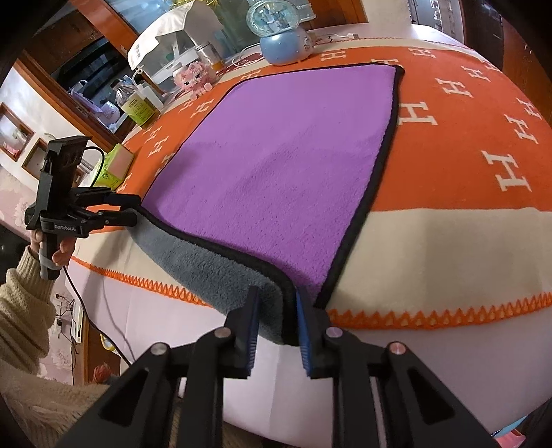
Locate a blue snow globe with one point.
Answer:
(281, 38)

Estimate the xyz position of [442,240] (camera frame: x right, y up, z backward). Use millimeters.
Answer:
(110, -2, -108)

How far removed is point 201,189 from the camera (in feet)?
0.708

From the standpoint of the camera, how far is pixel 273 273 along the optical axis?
0.411 feet

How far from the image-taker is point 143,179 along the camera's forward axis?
31.9 cm

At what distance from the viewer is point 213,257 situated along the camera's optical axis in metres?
0.151

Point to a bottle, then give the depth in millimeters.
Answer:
(138,104), 399 millimeters

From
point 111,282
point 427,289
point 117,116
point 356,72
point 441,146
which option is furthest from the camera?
point 117,116

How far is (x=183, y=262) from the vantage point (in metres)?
0.166

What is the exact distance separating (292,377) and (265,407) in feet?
0.106

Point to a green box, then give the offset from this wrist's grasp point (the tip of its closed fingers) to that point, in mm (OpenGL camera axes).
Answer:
(114, 169), offset (-363, 188, -219)

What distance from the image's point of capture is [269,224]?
0.530 feet

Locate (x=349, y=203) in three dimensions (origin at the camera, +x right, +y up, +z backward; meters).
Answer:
(0.052, 0.023, -0.142)

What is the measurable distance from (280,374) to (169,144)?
1.292 ft

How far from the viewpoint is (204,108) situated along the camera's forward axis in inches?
13.43

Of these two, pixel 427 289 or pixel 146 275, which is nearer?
pixel 427 289

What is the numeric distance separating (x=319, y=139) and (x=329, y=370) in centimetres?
18.1

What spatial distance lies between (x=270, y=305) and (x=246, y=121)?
0.230 meters

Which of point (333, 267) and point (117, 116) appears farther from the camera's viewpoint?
point (117, 116)

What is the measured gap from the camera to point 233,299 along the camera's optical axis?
13.1cm
